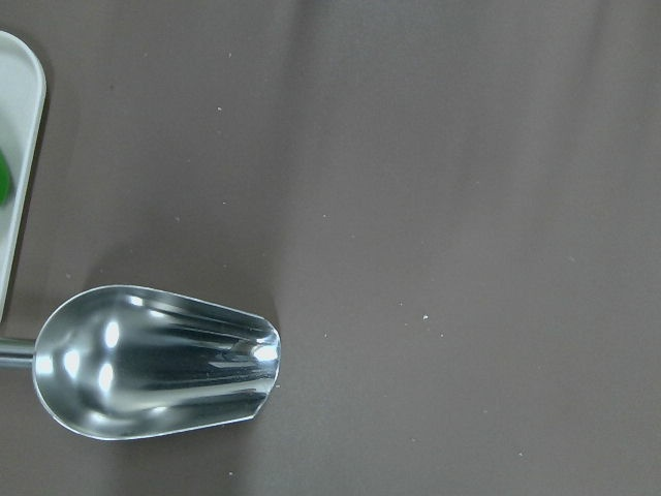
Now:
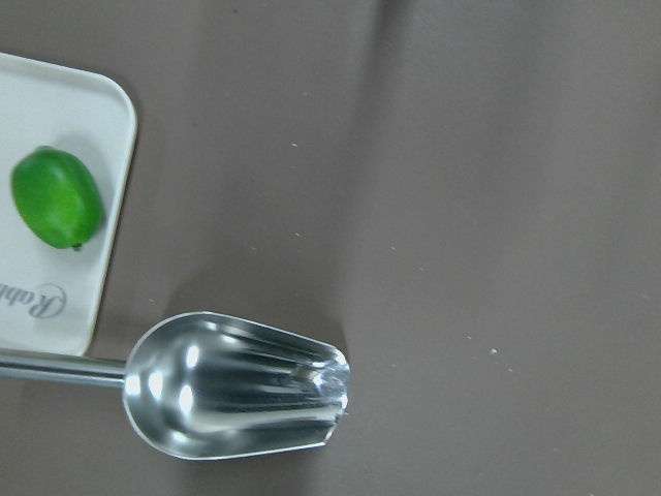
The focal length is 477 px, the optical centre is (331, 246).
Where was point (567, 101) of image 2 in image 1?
[495, 67]
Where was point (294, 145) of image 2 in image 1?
[219, 109]
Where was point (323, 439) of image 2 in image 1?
[253, 413]
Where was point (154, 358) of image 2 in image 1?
[69, 335]
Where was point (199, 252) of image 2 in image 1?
[119, 223]
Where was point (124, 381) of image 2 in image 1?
[34, 361]
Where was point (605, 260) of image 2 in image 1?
[531, 226]
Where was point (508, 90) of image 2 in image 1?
[437, 54]
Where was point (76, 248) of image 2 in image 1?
out of view
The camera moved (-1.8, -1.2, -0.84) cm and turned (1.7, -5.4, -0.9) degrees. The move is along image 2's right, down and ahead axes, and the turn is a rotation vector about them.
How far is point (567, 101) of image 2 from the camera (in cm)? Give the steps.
Same point in image 1: (495, 67)
Lens distortion: small
With the camera's turn undone = (495, 67) rotated by (-1.7, 5.4, 0.9) degrees = (548, 80)
Shift in y = 80 - 101 = -21 px
Pixels from centre = 80 - 246 = -166 px
Depth = (focal length × move down - pixels from centre × move ahead) / shift = (477 × (-1.2) - (-166) × (-0.84)) / (-21) = (-572.4 - 139.44) / (-21) = -711.84 / (-21) = 33.9 cm
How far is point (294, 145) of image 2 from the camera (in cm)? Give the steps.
Same point in image 1: (219, 109)
Lens distortion: small
With the camera's turn undone = (219, 109) rotated by (-1.7, 5.4, 0.9) degrees = (268, 125)
Shift in x = 268 - 294 = -26 px
Pixels from centre = 268 - 331 = -63 px
Depth = (focal length × move right - pixels from centre × move ahead) / shift = (477 × (-1.8) - (-63) × (-0.84)) / (-26) = (-858.6 - 52.92) / (-26) = -911.52 / (-26) = 35.1 cm
